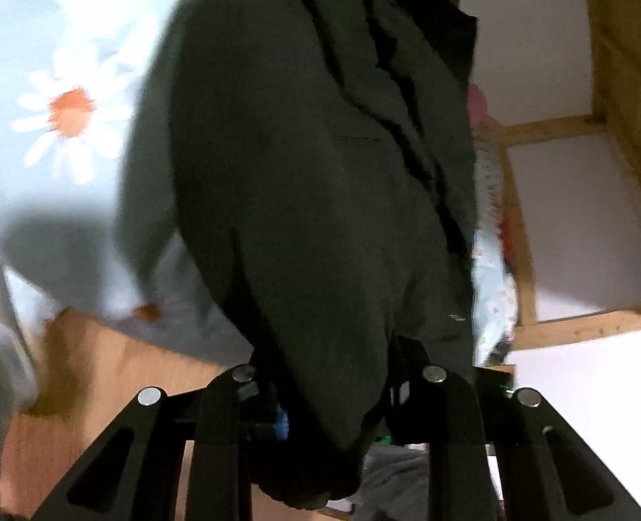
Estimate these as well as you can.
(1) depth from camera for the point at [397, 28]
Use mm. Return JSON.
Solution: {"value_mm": 163}
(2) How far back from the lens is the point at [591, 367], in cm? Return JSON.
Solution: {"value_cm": 79.1}
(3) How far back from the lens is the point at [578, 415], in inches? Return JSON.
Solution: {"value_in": 29.3}
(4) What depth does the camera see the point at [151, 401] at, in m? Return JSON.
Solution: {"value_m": 0.069}
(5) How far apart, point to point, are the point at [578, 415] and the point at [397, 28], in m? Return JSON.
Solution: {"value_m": 1.305}
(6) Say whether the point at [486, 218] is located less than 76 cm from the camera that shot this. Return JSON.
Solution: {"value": false}
